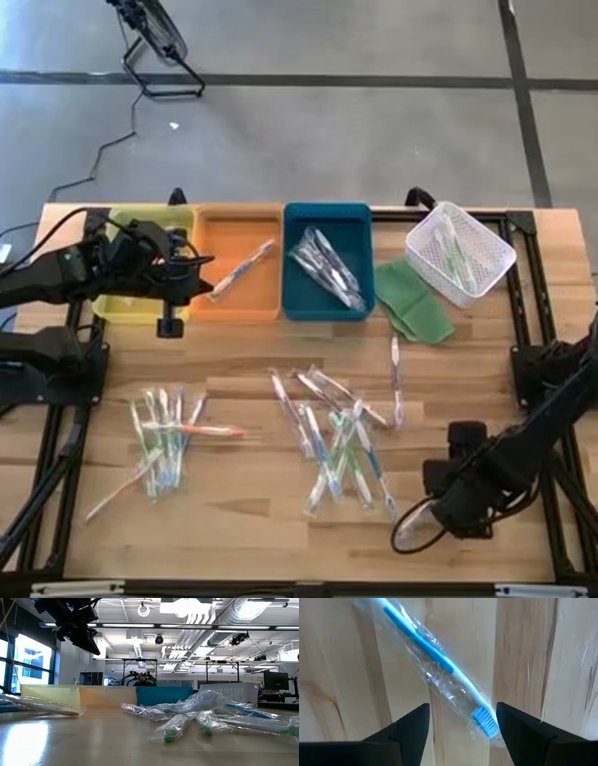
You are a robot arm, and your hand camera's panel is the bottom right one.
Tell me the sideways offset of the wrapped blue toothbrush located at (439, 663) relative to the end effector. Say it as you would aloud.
Two centimetres to the left.
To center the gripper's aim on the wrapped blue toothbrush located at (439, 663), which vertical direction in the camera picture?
Up.
